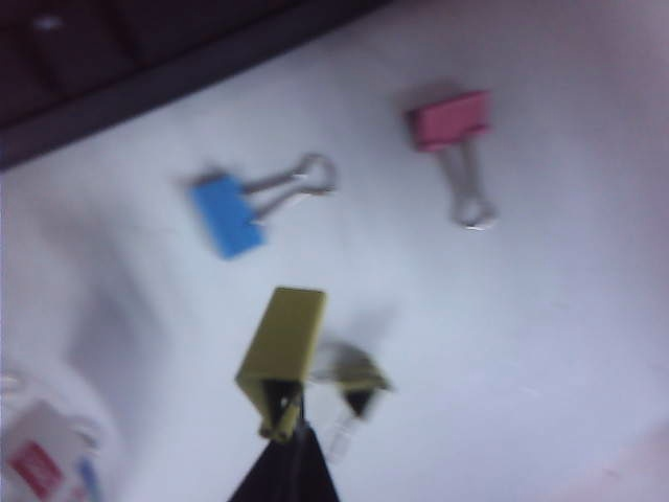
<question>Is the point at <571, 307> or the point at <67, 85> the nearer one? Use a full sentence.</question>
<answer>In the depth comparison of the point at <571, 307> and the point at <67, 85>, the closer one is the point at <67, 85>.</answer>
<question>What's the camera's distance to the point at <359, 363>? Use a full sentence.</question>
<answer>The range from the camera to the point at <359, 363> is 0.173 m.</answer>
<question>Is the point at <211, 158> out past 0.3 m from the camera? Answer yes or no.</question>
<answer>no</answer>
